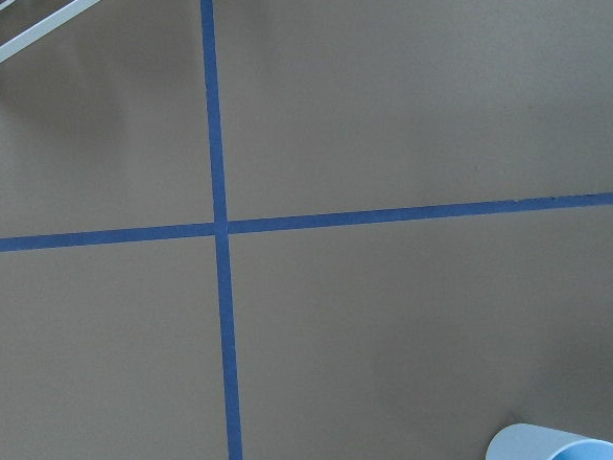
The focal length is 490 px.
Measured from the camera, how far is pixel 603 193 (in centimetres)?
39.9

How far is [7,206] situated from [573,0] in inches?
19.46

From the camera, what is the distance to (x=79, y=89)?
1.237 ft

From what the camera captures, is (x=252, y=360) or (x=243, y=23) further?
(x=243, y=23)

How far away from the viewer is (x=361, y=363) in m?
0.367

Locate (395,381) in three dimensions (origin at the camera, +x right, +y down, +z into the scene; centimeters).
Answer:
(6.7, 11.3, 36.7)

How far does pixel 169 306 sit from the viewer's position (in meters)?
0.362

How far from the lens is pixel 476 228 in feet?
1.270

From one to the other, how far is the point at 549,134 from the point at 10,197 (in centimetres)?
42.9

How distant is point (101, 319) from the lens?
0.357m

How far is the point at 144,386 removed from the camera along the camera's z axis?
0.353 meters

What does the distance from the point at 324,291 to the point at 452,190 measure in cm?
13.0

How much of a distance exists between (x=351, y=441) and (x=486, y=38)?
34.1cm

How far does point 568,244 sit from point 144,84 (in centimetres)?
36.0

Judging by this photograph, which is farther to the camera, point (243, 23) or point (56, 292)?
point (243, 23)

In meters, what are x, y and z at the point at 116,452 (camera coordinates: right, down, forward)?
(-0.136, 0.159, 0.346)

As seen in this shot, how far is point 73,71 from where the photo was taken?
379mm

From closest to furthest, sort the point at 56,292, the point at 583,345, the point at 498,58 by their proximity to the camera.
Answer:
the point at 56,292
the point at 583,345
the point at 498,58

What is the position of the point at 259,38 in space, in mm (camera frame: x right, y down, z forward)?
(-38, -156, 394)

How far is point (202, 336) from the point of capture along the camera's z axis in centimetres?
36.1

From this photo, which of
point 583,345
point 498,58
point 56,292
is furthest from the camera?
point 498,58

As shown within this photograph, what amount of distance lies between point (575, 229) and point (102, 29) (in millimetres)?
412

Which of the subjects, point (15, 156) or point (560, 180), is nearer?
point (15, 156)
